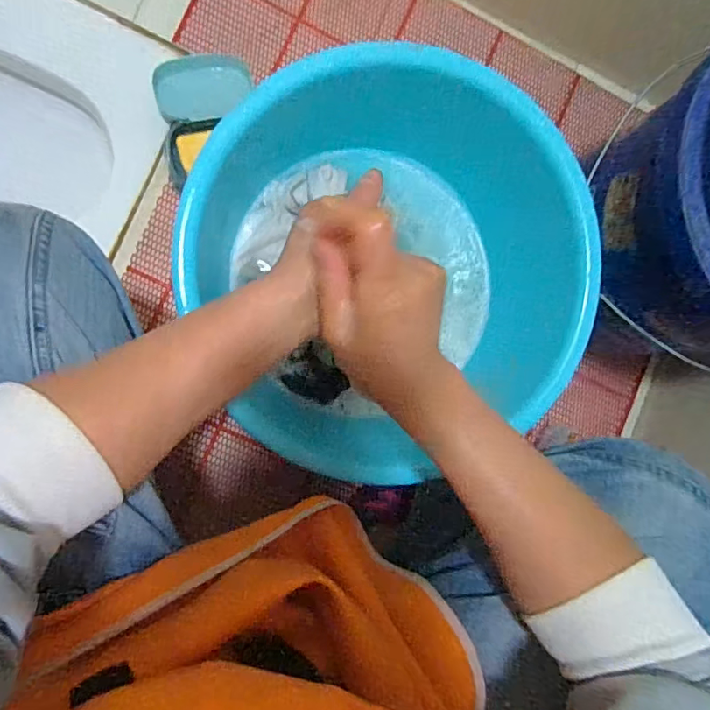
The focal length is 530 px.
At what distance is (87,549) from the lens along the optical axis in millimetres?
310

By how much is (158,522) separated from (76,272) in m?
0.177

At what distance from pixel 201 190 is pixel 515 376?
326 millimetres

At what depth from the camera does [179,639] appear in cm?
29.9

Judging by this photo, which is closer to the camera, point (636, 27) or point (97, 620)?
point (97, 620)

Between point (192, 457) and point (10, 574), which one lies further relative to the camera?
point (192, 457)

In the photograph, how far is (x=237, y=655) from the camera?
1.059 feet

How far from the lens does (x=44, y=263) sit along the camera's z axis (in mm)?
282

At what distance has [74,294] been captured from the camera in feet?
0.975

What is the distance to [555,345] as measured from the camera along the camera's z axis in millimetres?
486

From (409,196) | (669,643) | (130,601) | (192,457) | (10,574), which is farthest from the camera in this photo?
(192,457)

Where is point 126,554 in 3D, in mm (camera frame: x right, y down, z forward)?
(-152, 132, 337)

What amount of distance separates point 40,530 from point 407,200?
446 mm

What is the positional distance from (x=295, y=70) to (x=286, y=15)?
41.9 centimetres

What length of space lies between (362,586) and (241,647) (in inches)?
4.00

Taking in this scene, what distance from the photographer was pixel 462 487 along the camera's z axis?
1.047 ft

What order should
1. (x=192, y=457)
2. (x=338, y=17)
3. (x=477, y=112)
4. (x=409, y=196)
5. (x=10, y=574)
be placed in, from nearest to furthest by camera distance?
1. (x=10, y=574)
2. (x=477, y=112)
3. (x=409, y=196)
4. (x=192, y=457)
5. (x=338, y=17)

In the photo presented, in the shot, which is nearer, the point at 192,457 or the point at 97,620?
the point at 97,620

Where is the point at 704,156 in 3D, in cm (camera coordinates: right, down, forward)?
(27.9, -16.0, 44.7)

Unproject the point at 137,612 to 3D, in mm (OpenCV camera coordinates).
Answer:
(-132, 156, 310)

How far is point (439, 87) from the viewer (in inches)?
17.09

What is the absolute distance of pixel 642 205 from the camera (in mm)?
520

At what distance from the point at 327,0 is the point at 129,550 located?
29.87 inches
